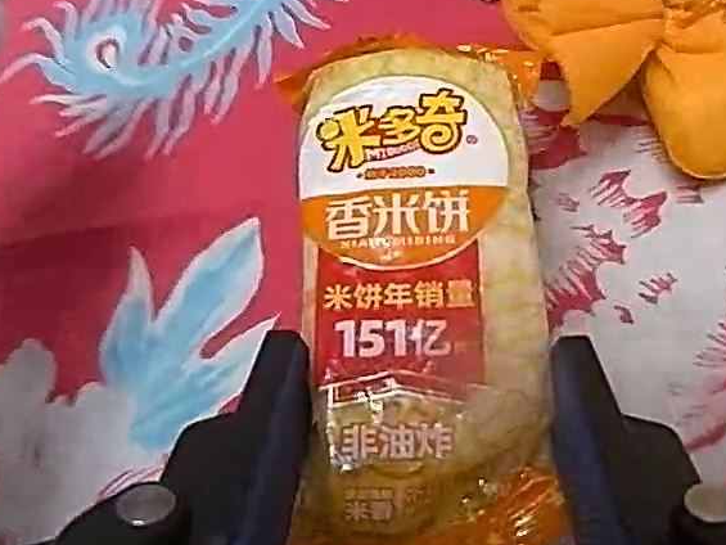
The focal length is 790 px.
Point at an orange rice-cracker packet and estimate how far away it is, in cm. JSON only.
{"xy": [432, 482], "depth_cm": 10.7}
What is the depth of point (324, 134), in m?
0.135
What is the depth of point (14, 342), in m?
0.183
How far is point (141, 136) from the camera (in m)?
0.214
